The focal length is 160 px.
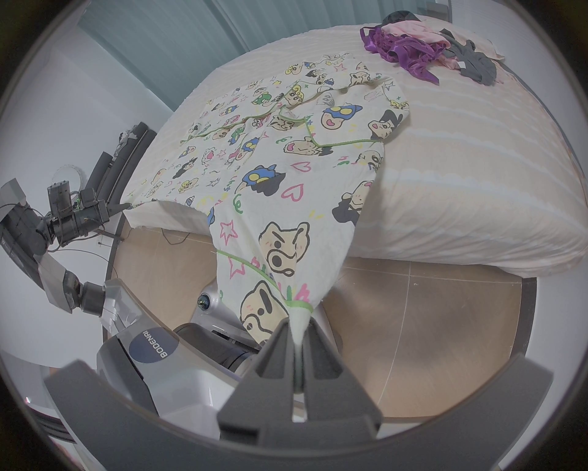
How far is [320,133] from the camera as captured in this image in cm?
17.4

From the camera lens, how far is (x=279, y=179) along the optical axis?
0.149 meters

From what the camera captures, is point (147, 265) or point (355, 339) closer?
point (355, 339)

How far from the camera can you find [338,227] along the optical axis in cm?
10.3

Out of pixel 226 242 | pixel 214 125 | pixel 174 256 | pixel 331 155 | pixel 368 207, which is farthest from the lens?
pixel 174 256

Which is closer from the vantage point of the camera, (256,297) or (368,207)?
(256,297)

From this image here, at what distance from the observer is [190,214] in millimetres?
352

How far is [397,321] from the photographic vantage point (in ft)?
1.422

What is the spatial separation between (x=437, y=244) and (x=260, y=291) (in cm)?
24.4

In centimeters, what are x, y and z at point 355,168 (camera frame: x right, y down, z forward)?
(5.7, -6.2, 13.2)

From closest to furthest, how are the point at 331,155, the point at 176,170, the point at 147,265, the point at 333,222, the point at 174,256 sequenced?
the point at 333,222 < the point at 331,155 < the point at 176,170 < the point at 174,256 < the point at 147,265

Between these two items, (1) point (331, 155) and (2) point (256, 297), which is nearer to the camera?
(2) point (256, 297)

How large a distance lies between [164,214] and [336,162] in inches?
20.22

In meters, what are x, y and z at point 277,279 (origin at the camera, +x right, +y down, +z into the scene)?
(-0.010, 0.029, 0.102)

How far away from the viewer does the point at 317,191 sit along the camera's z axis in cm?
12.8

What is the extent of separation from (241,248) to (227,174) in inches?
5.08

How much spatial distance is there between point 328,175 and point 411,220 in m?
0.130

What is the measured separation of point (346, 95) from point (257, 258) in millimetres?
310

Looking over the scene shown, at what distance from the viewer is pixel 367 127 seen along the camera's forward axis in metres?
0.156

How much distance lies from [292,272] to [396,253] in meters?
0.226

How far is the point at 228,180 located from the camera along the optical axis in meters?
0.184

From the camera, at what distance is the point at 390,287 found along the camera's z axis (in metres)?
0.475

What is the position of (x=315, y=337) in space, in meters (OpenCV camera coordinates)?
(0.011, 0.049, 0.068)
